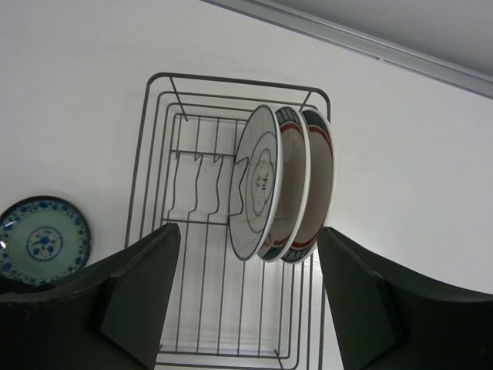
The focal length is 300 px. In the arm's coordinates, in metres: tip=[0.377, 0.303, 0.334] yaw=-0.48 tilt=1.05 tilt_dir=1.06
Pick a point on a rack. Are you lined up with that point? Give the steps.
Rack: at (239, 315)
Spot straight below the gripper: (239, 243)
Error right in the picture ≈ 0.000 m
Error up in the picture ≈ -0.109 m
Picture right, in the arm's axes = (cos(yaw), sin(yaw)) = (cos(-0.48), sin(-0.48)) = (0.887, -0.462)
Picture up, in the arm's axes = (-sin(yaw), cos(yaw)) = (0.462, 0.887)
Move = error right × picture right + error up × picture up = 0.000 × (0.887, -0.462) + (-0.109) × (0.462, 0.887) = (-0.050, -0.097) m
Goal = tip + move = (0.377, 0.303) + (-0.050, -0.097) = (0.327, 0.206) m
Distance to move = √((-0.050)² + (-0.097)²) = 0.109 m
Lined up (within 0.02 m)? 0.109 ≥ 0.02, so no
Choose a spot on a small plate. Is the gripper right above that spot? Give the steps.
Small plate: at (257, 169)
Spot straight below the gripper: (239, 243)
Error right in the picture ≈ 0.024 m
Error up in the picture ≈ 0.095 m
Picture right, in the arm's axes = (cos(yaw), sin(yaw)) = (cos(-0.48), sin(-0.48)) = (0.887, -0.462)
Picture up, in the arm's axes = (-sin(yaw), cos(yaw)) = (0.462, 0.887)
Move = error right × picture right + error up × picture up = 0.024 × (0.887, -0.462) + 0.095 × (0.462, 0.887) = (0.065, 0.073) m
Goal = tip + move = (0.377, 0.303) + (0.065, 0.073) = (0.442, 0.376) m
Distance to move = √(0.065² + 0.073²) = 0.098 m
Lined up (within 0.02 m)? 0.098 ≥ 0.02, so no
